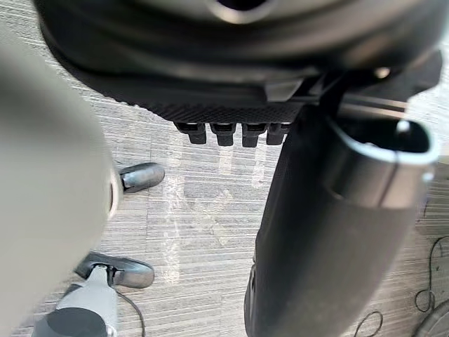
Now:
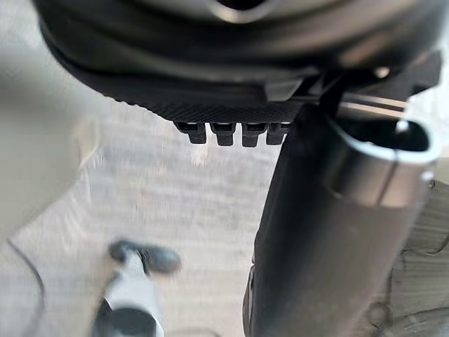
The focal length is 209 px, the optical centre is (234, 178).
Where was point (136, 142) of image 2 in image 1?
[211, 184]
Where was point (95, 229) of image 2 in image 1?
[188, 262]
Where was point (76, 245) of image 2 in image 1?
[175, 277]
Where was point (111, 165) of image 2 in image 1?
[195, 206]
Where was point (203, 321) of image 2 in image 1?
hidden
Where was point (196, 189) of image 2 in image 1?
[260, 215]
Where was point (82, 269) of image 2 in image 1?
[182, 296]
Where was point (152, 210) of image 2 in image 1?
[229, 239]
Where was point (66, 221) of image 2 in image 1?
[167, 259]
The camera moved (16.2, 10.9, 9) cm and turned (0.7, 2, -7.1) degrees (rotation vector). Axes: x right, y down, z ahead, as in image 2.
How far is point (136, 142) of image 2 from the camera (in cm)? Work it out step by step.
Same point in image 1: (211, 184)
Lens distortion: small
Corrected for the turn = (211, 184) rotated by (-0.7, -2, 7.1) degrees = (203, 183)
Disparity in x = 203 - 136 = 67 px
Pixels from centre = 203 - 234 = -31 px
Depth = (focal length * move right - pixels from centre * move ahead) / disparity = (209 * 16.2 - (-31) * 9) / 67 = (3385.8 - (-279)) / 67 = 3664.8 / 67 = 54.7 cm
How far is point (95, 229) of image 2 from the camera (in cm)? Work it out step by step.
Same point in image 1: (188, 262)
Lens distortion: small
Corrected for the turn = (188, 262) rotated by (-0.7, -2, 7.1) degrees = (170, 259)
Disparity in x = 170 - 95 = 75 px
Pixels from centre = 170 - 234 = -64 px
Depth = (focal length * move right - pixels from centre * move ahead) / disparity = (209 * 16.2 - (-64) * 9) / 75 = (3385.8 - (-576)) / 75 = 3961.8 / 75 = 52.8 cm
